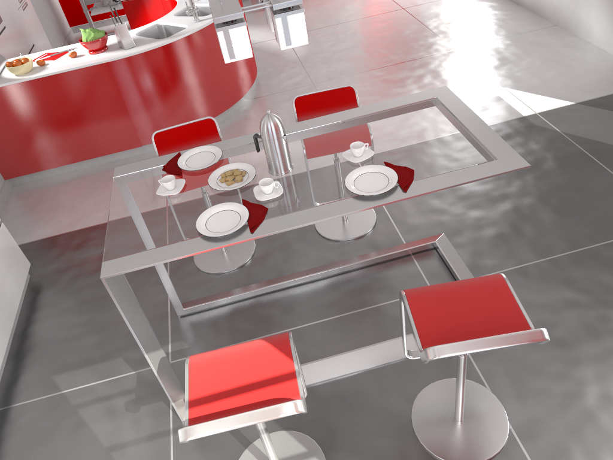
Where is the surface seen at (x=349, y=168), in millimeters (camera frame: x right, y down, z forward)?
(182, -261, 2255)

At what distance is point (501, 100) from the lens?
14.7 ft

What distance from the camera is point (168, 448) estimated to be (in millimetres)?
2494

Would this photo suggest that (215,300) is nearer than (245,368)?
No

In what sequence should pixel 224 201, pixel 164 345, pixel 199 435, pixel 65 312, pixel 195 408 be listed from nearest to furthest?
pixel 199 435 → pixel 195 408 → pixel 224 201 → pixel 164 345 → pixel 65 312

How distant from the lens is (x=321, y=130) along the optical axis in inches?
99.9

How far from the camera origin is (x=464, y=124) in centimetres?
238

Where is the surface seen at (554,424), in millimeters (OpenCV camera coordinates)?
(1073, 842, 2295)

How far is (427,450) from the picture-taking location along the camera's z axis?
229cm

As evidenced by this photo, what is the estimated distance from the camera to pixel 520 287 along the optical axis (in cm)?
291

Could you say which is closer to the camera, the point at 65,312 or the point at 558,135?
the point at 65,312

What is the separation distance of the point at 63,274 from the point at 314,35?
4.17 m

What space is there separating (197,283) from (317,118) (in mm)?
1347

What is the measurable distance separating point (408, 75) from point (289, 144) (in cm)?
305

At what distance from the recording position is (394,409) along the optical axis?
2.47 metres

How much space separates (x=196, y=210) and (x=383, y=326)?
4.07 ft

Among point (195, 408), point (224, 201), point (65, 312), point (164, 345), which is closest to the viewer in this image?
point (195, 408)

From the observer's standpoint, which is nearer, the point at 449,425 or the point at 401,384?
the point at 449,425

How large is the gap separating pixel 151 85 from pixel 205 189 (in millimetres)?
2458

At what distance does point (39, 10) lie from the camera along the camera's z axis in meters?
6.70

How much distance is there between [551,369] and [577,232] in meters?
1.03

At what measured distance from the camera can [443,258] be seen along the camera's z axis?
124 inches

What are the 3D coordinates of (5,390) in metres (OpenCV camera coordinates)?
(-1.65, 0.88, 2.91)
